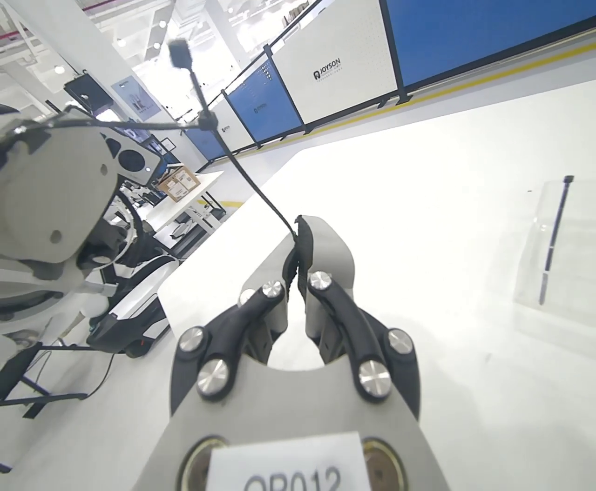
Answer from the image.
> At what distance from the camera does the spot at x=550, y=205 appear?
about 192 mm
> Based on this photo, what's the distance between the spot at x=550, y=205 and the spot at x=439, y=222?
about 87 mm
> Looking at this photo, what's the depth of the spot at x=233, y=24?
about 3636 mm
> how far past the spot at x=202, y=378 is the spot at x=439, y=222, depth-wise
about 183 mm
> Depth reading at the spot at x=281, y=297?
about 80 mm
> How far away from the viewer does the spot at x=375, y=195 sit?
about 333 mm
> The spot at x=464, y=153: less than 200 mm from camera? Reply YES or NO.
NO
